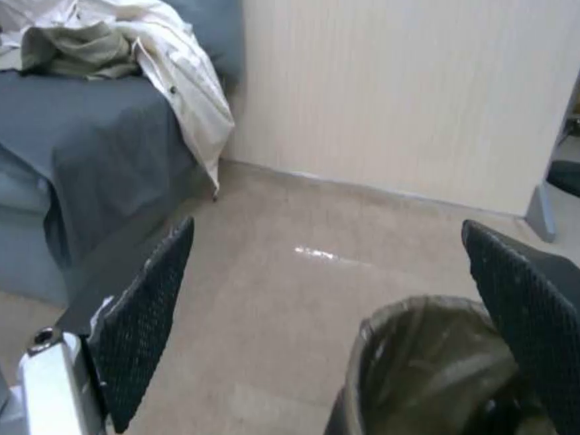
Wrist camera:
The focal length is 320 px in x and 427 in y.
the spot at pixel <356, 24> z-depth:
1.061 m.
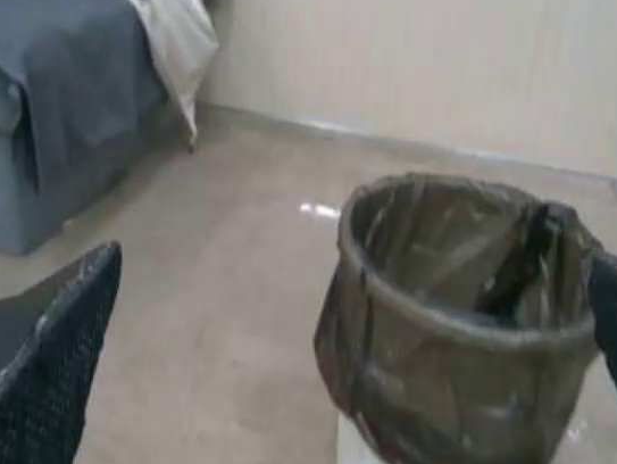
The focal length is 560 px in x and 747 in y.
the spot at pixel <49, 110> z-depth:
0.809 m.
